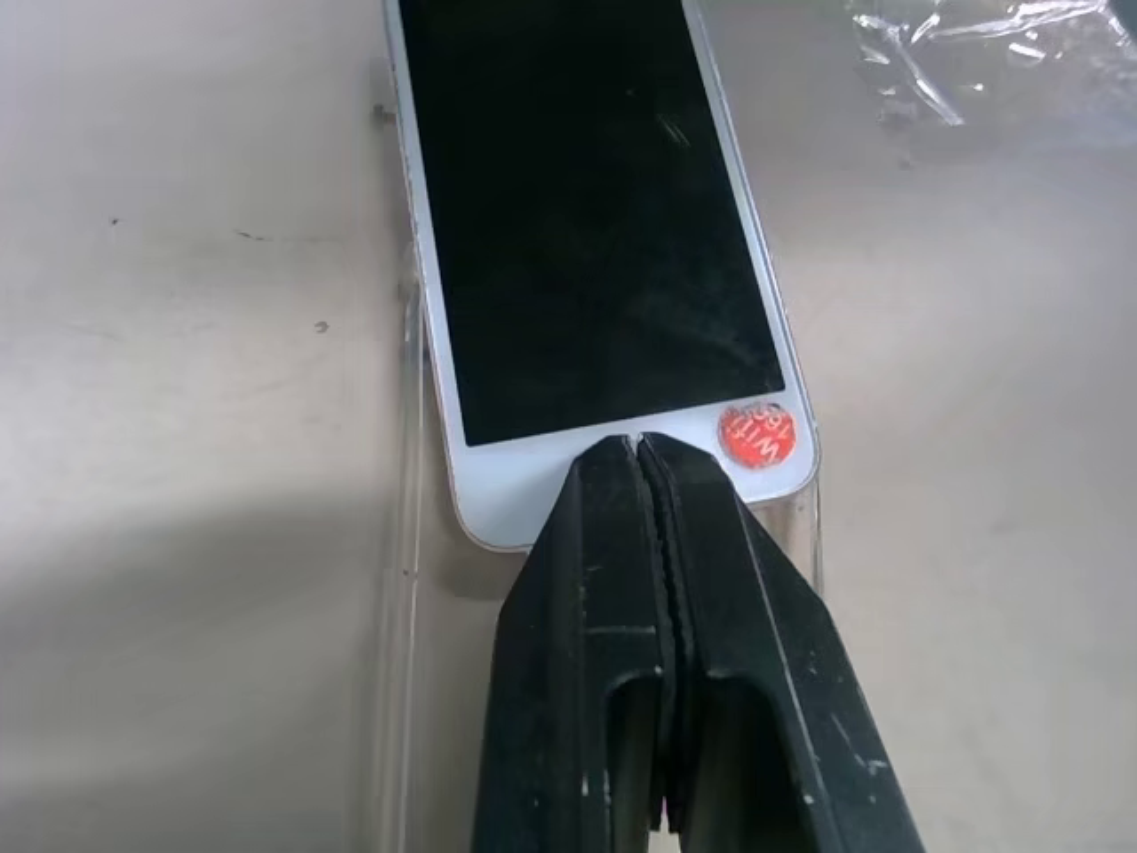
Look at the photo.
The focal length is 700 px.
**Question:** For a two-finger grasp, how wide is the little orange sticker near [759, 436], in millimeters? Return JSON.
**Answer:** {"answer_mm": 11}

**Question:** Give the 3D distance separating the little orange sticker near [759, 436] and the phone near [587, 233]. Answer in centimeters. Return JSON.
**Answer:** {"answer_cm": 4.2}

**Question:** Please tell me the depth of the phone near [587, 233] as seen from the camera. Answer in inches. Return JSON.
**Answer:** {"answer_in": 4.4}

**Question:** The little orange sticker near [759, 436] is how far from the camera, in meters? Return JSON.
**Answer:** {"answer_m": 0.104}

